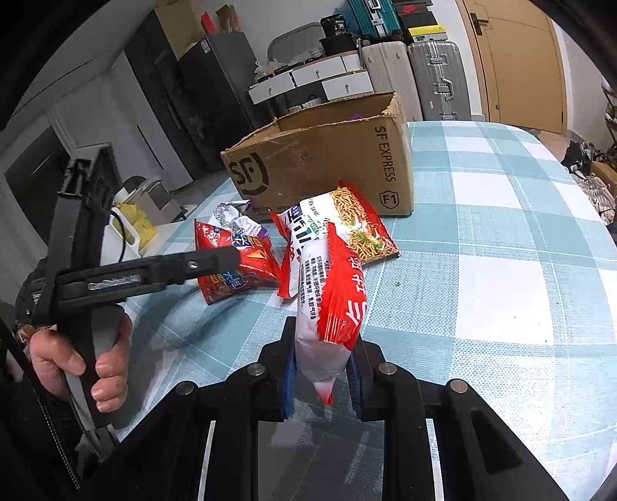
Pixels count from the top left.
Query: Tell me how far into the scene the spot at pixel (x=259, y=404) sits, measured from the camera. I need it in m.
Result: Approximately 0.066 metres.
Query: How far apart are the spot at pixel (x=343, y=311) and the spot at pixel (x=310, y=293) in real space, point to point, in m?
Result: ~0.017 metres
Query: How do the spot at pixel (x=260, y=274) and the spot at pixel (x=429, y=391) compare, which is closer to the camera?
Result: The spot at pixel (x=429, y=391), I think.
Query: From this vantage point, how far off is the spot at pixel (x=298, y=165), in m?
Result: It's 0.216 metres away.
Query: how about the spot at pixel (x=319, y=305), is it farther than 0.2 metres from the camera
Result: no
Query: The spot at pixel (x=343, y=311) is less than 0.2 metres from camera, true?
Result: yes
Query: How much distance lies between the spot at pixel (x=259, y=404) and the spot at pixel (x=319, y=305), point to point, in m?
Result: About 0.045 metres, straight-line.
Query: Checking: how far is the spot at pixel (x=260, y=274) from the spot at pixel (x=298, y=165), in m?
Result: About 0.111 metres, straight-line.
